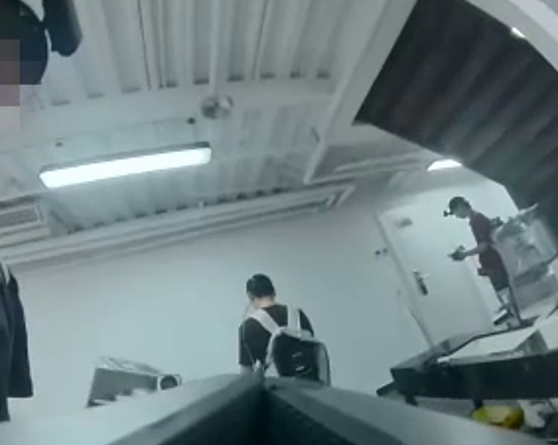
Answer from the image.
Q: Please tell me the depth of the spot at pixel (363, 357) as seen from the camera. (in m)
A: 2.90 metres
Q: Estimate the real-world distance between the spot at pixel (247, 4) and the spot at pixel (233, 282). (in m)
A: 2.41 metres
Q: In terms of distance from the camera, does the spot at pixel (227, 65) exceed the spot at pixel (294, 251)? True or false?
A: false
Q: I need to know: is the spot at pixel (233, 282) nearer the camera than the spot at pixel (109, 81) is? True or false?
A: false
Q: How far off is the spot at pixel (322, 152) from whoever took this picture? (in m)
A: 2.64 metres
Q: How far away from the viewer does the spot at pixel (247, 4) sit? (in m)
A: 1.47 metres
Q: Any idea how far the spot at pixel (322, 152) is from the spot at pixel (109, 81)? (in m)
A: 1.80 metres
